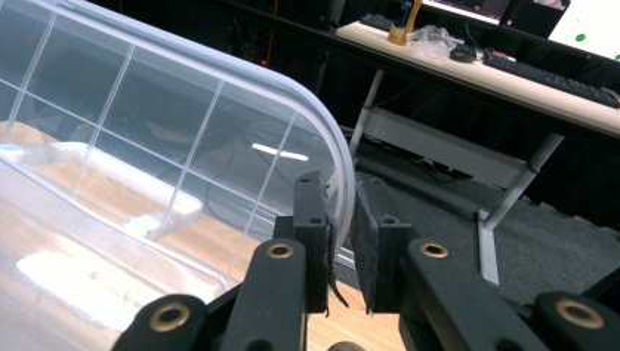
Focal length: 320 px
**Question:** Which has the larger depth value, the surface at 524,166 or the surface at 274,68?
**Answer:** the surface at 274,68

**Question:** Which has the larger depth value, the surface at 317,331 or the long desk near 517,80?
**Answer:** the long desk near 517,80

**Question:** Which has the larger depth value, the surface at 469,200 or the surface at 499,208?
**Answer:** the surface at 469,200

